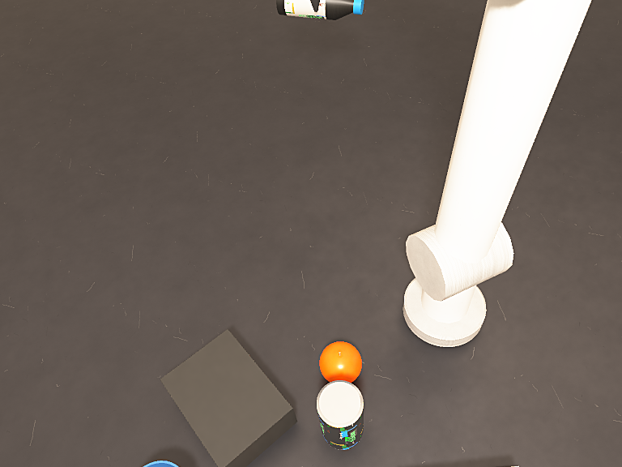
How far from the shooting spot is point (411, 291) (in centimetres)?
88.1

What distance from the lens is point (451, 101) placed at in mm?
1255

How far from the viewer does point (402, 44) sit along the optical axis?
143.5 cm

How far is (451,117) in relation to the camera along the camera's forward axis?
1218mm

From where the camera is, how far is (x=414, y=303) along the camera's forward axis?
86.6 cm

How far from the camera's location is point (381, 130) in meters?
1.207

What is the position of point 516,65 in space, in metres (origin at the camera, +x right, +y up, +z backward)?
(0.184, 0.150, -0.435)

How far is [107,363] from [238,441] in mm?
317

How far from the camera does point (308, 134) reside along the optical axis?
4.010 ft

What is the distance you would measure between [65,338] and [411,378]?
640 mm

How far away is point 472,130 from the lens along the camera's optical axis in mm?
517

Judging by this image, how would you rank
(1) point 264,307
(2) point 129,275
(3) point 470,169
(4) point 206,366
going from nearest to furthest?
(3) point 470,169, (4) point 206,366, (1) point 264,307, (2) point 129,275

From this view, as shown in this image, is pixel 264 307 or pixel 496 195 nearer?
pixel 496 195

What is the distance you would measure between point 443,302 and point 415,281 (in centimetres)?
11.0

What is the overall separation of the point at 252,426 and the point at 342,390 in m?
0.151

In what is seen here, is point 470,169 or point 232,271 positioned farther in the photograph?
point 232,271

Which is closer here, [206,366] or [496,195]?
[496,195]

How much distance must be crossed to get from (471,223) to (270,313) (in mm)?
440

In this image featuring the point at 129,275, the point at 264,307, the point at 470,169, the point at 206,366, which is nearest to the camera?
the point at 470,169

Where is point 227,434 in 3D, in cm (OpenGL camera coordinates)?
(-12.3, -29.7, -72.3)

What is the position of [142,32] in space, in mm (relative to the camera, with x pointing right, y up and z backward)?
(-551, 657, -1600)

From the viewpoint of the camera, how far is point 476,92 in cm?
48.7

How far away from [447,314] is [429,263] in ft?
0.495
